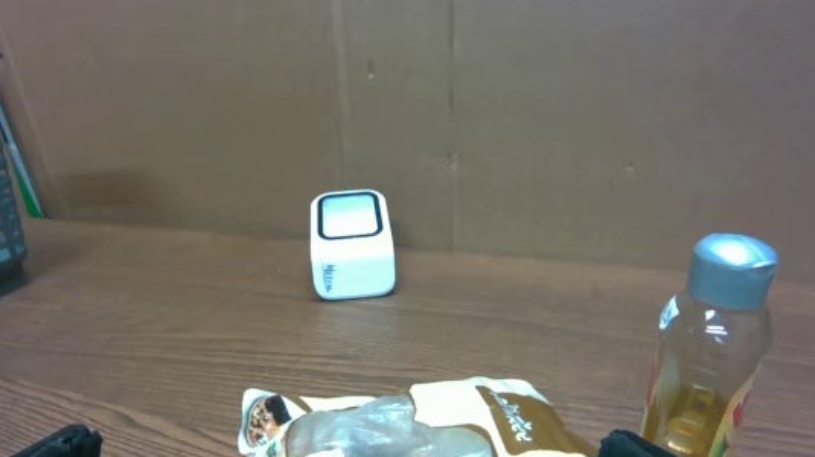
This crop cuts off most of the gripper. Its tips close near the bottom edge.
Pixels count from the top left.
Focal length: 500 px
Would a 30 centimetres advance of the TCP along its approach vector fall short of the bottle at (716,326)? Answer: nope
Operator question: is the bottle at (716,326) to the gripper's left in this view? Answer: nope
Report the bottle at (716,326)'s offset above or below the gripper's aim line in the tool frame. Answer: down by 5.4 centimetres
